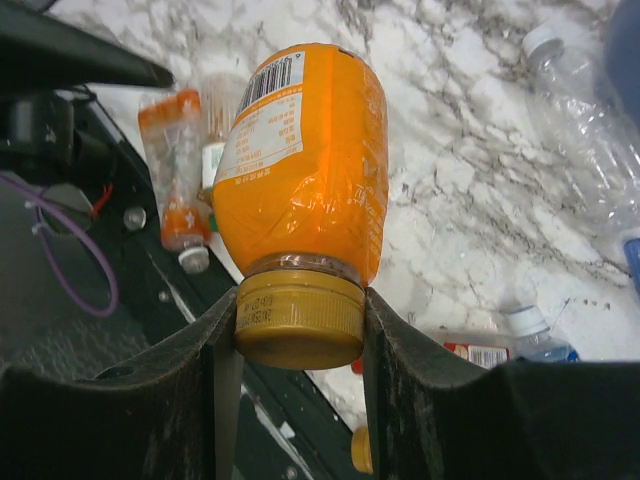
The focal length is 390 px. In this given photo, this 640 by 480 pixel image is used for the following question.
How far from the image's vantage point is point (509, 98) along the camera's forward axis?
407mm

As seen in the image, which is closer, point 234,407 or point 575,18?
point 234,407

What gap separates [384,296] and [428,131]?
0.599 ft

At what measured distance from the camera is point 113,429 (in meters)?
0.053

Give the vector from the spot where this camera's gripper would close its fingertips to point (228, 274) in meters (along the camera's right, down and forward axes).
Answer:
(-0.102, 0.016, 0.298)

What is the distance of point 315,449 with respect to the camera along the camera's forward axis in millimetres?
408

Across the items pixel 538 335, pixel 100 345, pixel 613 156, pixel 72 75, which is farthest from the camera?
pixel 100 345

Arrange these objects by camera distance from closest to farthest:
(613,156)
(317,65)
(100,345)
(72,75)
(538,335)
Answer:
(72,75) < (317,65) < (538,335) < (613,156) < (100,345)

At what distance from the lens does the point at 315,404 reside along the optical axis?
16.27 inches

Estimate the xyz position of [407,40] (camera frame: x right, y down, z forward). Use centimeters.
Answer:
(9.4, -22.6, 43.4)

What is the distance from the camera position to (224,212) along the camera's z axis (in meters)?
0.131

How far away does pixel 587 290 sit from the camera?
1.232ft

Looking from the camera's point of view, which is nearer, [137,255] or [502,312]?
[502,312]

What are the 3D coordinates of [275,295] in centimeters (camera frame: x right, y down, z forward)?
(-1.3, 1.4, 10.7)

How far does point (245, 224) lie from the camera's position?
0.404ft

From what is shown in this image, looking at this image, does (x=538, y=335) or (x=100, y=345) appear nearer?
(x=538, y=335)

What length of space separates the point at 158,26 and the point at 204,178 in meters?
0.242

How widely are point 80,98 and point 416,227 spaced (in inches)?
17.58

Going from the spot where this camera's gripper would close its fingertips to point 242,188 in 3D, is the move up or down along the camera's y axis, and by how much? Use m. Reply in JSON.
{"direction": "up", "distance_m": 0.037}

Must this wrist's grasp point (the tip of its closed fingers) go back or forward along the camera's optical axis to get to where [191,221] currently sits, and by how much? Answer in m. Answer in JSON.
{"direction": "forward", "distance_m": 0.255}

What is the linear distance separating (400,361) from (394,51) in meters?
0.434

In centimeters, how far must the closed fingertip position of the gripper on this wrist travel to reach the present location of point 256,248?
3.7

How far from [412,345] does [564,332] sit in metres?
0.364

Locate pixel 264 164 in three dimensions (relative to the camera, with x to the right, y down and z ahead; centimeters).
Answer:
(-1.9, -2.5, 12.6)

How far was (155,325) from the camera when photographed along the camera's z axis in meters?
0.455

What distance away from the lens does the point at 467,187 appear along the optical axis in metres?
0.407

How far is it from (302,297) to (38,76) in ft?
0.342
